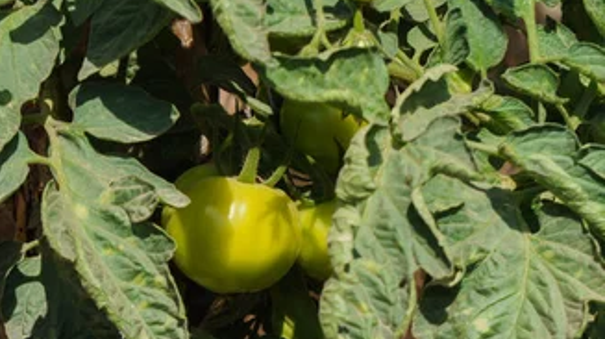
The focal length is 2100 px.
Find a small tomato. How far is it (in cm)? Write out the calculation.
Position in the image: (235, 234)
Opposite edges: (167, 230), (300, 239)
Span in pixels = √((300 - 167)² + (239 - 230)²) = 133 px
Real span ≈ 6.1 cm
Depth = focal length × real span / span in pixels = 2100 × 6.1 / 133 = 96.3 cm
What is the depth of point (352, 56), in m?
0.90
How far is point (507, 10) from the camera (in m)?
1.01
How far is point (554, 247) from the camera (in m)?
0.93
